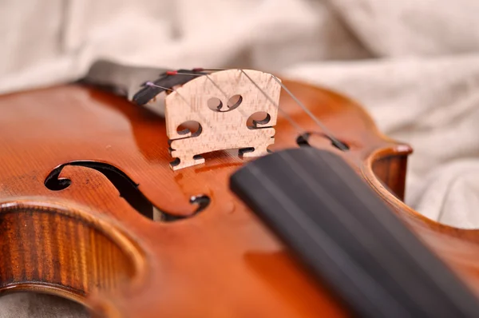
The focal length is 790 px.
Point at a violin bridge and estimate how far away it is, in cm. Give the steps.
Pixel: (222, 115)
Opposite edges: (168, 135), (279, 93)
Apparent span = √((279 - 168)² + (135 - 93)²) = 119 px
Real span ≈ 4.4 cm
Distance from the camera = focal length × real span / apparent span = 790 × 4.4 / 119 = 29.2 cm
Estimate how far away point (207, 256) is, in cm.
24.5
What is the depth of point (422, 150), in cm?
43.2
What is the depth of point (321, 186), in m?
0.248
